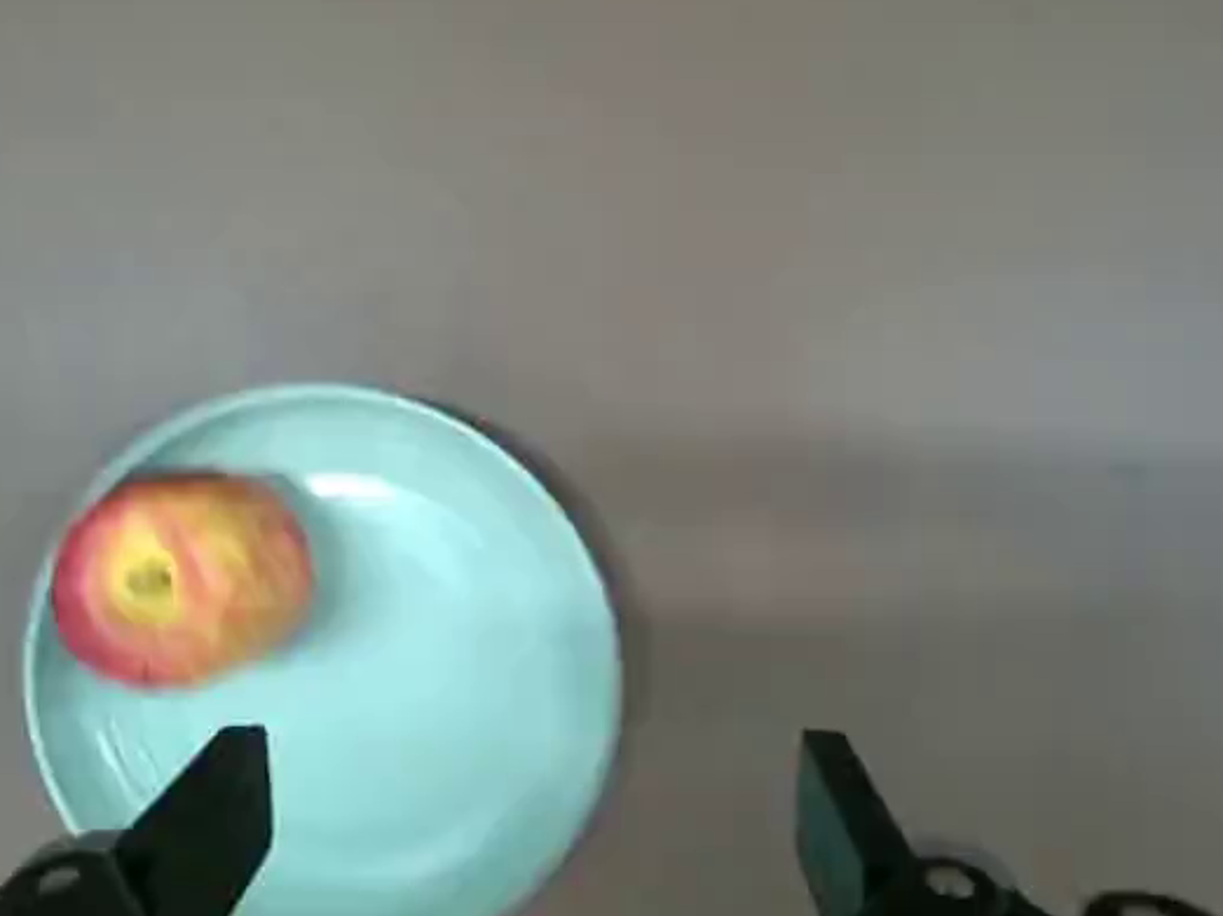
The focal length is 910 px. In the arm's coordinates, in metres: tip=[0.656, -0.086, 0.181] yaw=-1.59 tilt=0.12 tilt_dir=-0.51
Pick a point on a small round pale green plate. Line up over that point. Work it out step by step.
Small round pale green plate: pixel (439, 711)
Where the gripper would land: (544, 583)
Error right in the picture ≈ -0.037 m
Error up in the picture ≈ -0.047 m
Picture right, in the arm's axes = (cos(yaw), sin(yaw)) = (cos(-1.59), sin(-1.59)) = (-0.019, -1.000)
Picture up, in the arm's axes = (-sin(yaw), cos(yaw)) = (1.000, -0.019)
Move = error right × picture right + error up × picture up = -0.037 × (-0.019, -1.000) + (-0.047) × (1.000, -0.019) = (-0.046, 0.038) m
Target = tip + move = (0.656, -0.086) + (-0.046, 0.038) = (0.610, -0.048) m
Length of the move = √((-0.046)² + 0.038²) = 0.060 m
Already lined up (within 0.02 m)? 0.060 ≥ 0.02, so no
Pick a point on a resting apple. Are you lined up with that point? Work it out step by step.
Resting apple: pixel (186, 570)
Where the gripper would land: (544, 583)
Error right in the picture ≈ -0.107 m
Error up in the picture ≈ 0.012 m
Picture right, in the arm's axes = (cos(yaw), sin(yaw)) = (cos(-1.59), sin(-1.59)) = (-0.019, -1.000)
Picture up, in the arm's axes = (-sin(yaw), cos(yaw)) = (1.000, -0.019)
Move = error right × picture right + error up × picture up = -0.107 × (-0.019, -1.000) + 0.012 × (1.000, -0.019) = (0.014, 0.107) m
Target = tip + move = (0.656, -0.086) + (0.014, 0.107) = (0.670, 0.021) m
Length of the move = √(0.014² + 0.107²) = 0.108 m
Lined up (within 0.02 m)? 0.108 ≥ 0.02, so no
